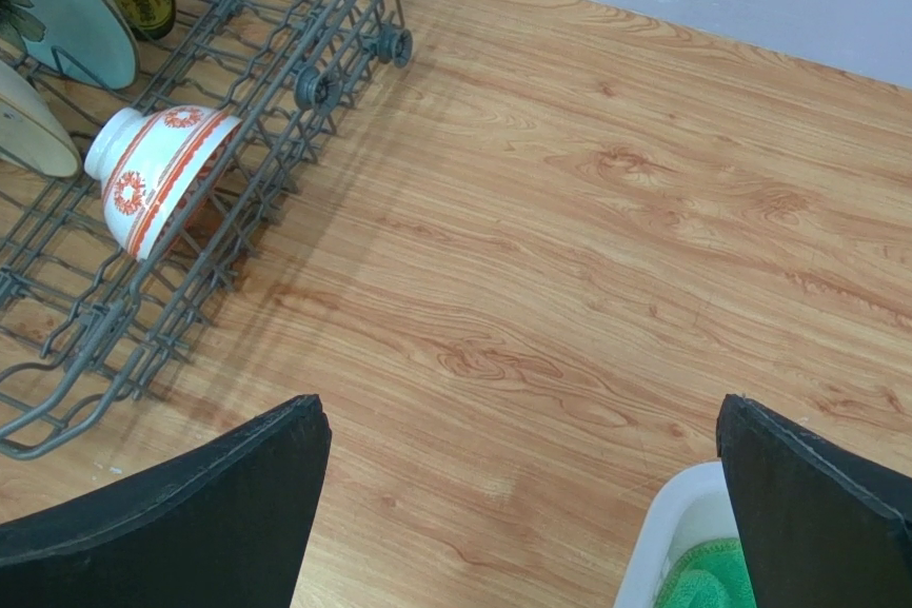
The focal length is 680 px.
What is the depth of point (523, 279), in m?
0.474
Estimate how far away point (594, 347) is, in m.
0.453
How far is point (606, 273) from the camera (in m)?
0.474
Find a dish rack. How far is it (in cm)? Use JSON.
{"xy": [54, 328], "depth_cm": 46.7}
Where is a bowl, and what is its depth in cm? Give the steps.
Position in the image: (157, 151)
Opposite edges: (111, 233), (181, 106)
Apparent size = √((181 − 111)² + (233 − 106)²) = 145 px
Actual size ≈ 8.7 cm
Depth = focal length × actual size ÷ apparent size = 680 × 8.7 ÷ 145 = 40.8 cm
